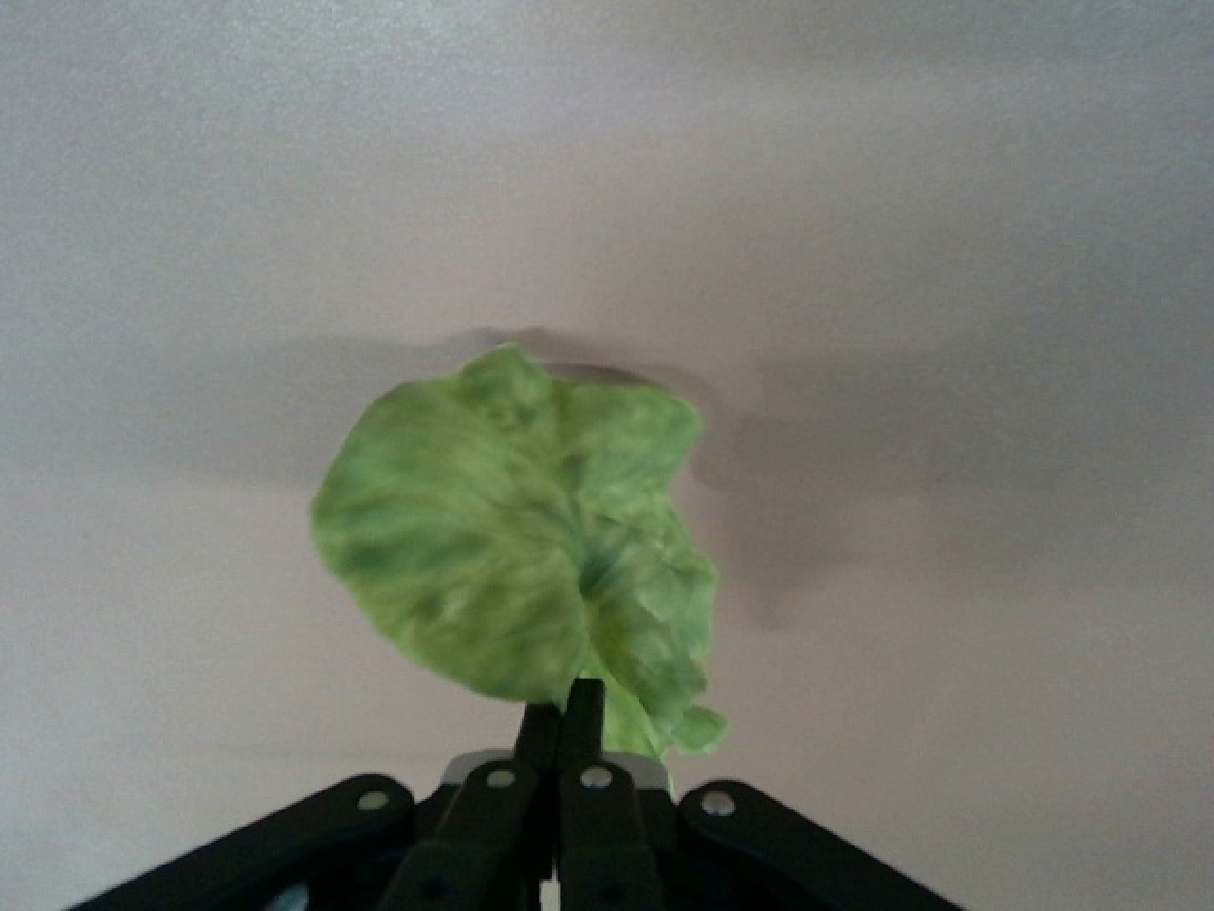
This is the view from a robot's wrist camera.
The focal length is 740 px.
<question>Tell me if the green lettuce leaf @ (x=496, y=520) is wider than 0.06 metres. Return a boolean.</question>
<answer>true</answer>
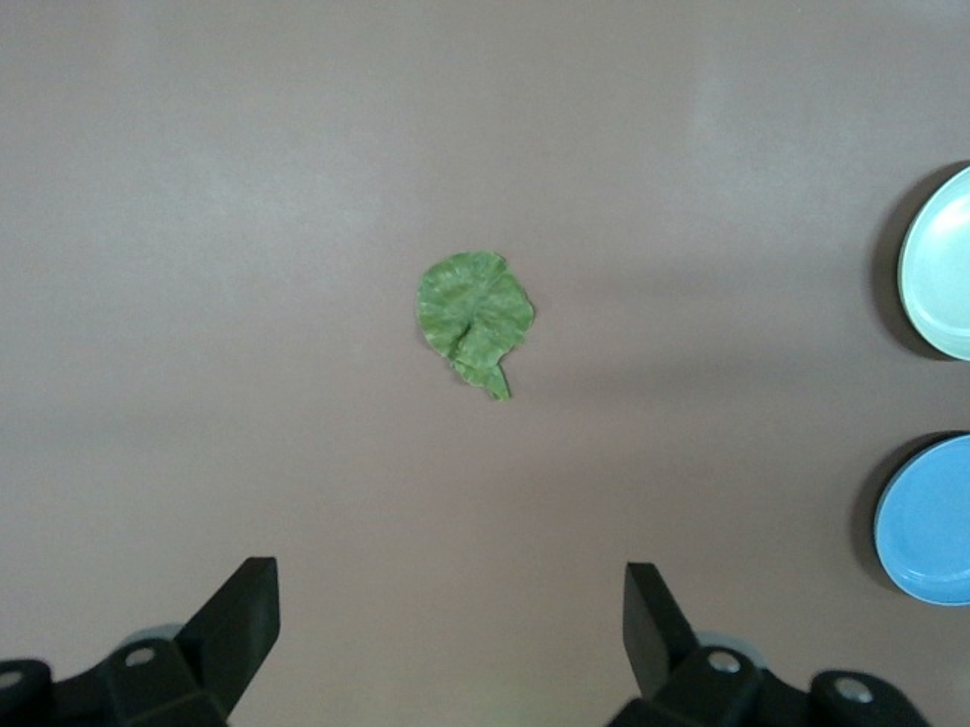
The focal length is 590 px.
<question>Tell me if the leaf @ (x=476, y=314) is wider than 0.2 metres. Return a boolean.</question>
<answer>false</answer>
